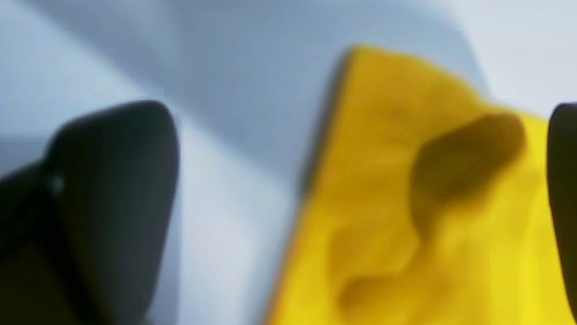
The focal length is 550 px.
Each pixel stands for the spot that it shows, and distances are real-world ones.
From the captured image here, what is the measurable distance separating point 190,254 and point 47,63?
52mm

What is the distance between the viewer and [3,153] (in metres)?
0.128

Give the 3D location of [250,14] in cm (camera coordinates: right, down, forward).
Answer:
(-0.8, -3.4, 12.9)

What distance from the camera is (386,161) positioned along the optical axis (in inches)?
5.06

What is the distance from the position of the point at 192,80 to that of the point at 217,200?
0.027 m

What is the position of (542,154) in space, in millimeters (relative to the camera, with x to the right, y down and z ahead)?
(62, -2, 127)

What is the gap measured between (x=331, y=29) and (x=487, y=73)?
0.039m

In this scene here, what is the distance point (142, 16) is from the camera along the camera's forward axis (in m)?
0.129

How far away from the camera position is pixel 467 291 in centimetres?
12.6

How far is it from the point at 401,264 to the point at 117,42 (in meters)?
0.081

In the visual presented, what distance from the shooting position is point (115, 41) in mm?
129

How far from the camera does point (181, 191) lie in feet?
0.420

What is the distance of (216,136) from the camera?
0.421ft

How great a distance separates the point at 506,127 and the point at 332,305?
59 millimetres

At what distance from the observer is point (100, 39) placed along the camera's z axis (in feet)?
0.424

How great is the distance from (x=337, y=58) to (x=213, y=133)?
0.033m

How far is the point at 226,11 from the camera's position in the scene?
0.129 metres

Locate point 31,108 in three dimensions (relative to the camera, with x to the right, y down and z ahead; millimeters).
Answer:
(-55, -12, 129)
